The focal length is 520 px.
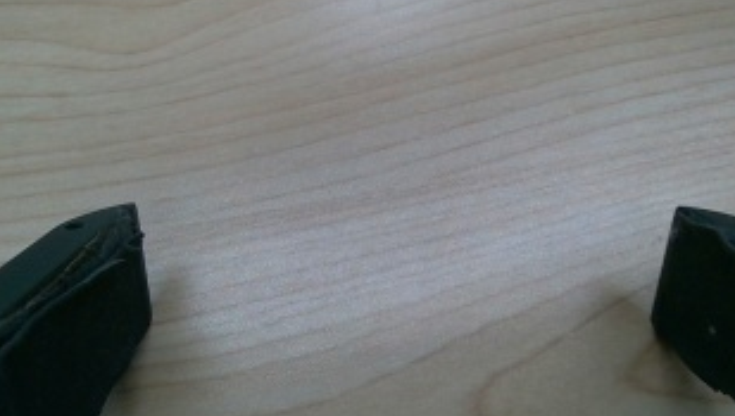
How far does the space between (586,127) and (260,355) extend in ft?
0.274

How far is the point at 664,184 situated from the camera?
0.359 ft

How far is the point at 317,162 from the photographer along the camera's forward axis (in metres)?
0.109

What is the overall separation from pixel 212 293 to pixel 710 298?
0.267 ft

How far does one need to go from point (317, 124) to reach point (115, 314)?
2.29 inches

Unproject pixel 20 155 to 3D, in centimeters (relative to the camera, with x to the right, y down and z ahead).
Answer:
(-7.5, -1.1, 10.9)

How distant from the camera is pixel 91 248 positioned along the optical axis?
7.0 cm

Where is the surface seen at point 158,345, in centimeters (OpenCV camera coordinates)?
(-3.8, 2.5, 9.2)

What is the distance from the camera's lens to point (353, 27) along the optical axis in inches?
4.94

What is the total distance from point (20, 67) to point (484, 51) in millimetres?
110

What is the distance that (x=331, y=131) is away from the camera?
11.3cm

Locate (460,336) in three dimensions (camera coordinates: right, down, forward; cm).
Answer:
(1.7, 2.3, 9.5)

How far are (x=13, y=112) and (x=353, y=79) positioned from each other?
0.077m

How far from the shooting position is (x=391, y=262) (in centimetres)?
10.0

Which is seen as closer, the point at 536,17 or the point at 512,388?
the point at 512,388

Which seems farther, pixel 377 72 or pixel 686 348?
pixel 377 72

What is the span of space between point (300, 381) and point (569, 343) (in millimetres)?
49

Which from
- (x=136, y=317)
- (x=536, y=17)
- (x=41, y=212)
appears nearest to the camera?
(x=136, y=317)

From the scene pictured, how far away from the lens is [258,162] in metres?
0.109

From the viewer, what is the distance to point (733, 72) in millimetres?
122

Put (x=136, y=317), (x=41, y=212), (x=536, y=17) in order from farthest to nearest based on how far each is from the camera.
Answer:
(x=536, y=17) > (x=41, y=212) > (x=136, y=317)

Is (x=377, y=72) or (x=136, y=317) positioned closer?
(x=136, y=317)

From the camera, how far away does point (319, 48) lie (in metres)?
0.122
